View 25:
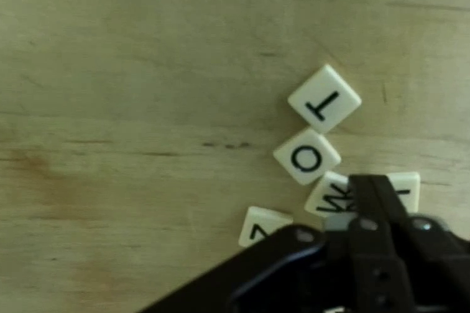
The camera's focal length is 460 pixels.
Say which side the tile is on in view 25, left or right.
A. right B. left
A
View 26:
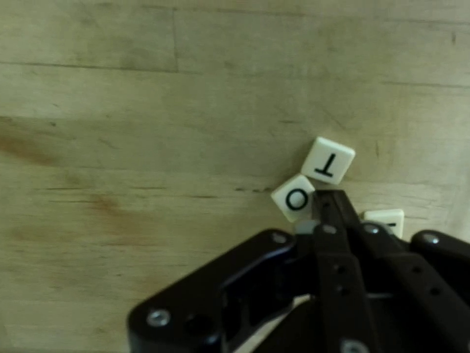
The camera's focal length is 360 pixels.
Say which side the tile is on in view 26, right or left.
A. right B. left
A
